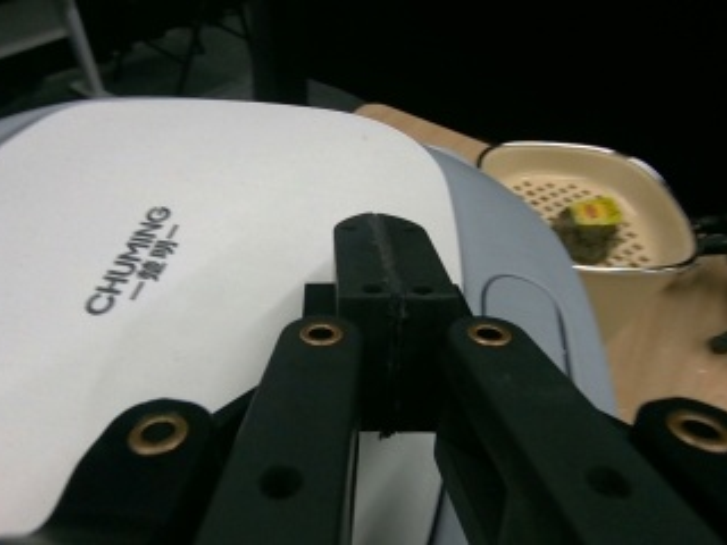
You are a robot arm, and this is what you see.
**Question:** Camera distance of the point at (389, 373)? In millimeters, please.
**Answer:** ~86 millimeters.

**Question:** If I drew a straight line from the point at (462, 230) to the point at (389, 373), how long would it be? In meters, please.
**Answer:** ~0.066 meters.

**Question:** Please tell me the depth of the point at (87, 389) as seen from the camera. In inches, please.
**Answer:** ~4.0 inches.

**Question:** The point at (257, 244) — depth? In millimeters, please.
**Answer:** ~133 millimeters.

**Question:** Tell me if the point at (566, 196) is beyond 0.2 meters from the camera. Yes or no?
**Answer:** Yes.

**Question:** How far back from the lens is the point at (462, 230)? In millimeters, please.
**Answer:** ~140 millimeters.

